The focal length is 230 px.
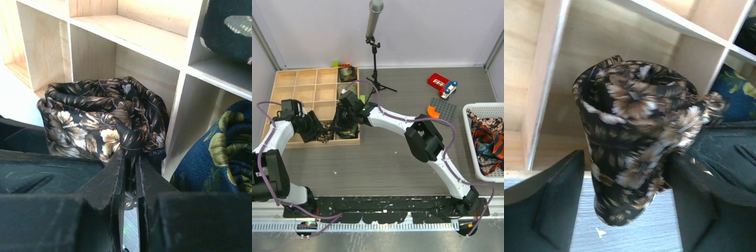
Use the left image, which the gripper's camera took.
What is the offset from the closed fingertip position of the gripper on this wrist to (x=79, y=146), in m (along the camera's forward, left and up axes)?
(0.001, 0.034, 0.006)

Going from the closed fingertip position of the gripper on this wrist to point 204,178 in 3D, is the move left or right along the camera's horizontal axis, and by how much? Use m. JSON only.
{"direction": "right", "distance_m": 0.032}

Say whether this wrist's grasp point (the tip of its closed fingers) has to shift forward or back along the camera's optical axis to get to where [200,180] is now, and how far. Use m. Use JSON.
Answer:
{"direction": "back", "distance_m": 0.047}

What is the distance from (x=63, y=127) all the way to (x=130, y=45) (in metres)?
0.067

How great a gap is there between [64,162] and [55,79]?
0.196 meters

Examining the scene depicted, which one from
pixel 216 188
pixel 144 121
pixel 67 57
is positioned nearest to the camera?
pixel 216 188

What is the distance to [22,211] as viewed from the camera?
0.033 m

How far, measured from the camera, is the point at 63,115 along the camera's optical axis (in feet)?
0.470

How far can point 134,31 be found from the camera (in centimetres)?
14.6

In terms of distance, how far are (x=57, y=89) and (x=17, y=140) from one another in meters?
0.065

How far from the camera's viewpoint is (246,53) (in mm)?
67

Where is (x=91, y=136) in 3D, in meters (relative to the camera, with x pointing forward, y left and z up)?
(0.141, 0.021, -0.007)

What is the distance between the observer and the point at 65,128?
148mm

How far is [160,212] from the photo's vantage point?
0.118 ft

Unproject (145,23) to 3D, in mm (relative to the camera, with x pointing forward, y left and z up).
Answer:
(162, -14, 73)

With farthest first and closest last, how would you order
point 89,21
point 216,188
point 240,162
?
point 89,21
point 240,162
point 216,188

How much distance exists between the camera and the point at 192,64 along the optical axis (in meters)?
0.106

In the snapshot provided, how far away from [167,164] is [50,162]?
0.071 metres

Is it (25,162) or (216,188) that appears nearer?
(216,188)

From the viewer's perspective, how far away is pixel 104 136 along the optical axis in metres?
0.136

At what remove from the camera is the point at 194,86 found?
118 millimetres

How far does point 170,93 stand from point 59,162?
0.099 meters

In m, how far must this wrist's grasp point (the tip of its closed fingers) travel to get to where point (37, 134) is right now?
0.085

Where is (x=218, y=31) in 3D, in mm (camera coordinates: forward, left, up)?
(77, -32, 32)

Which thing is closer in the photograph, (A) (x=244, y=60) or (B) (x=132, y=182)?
(A) (x=244, y=60)

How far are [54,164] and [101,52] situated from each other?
0.368 feet

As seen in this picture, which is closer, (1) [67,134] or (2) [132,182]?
(2) [132,182]
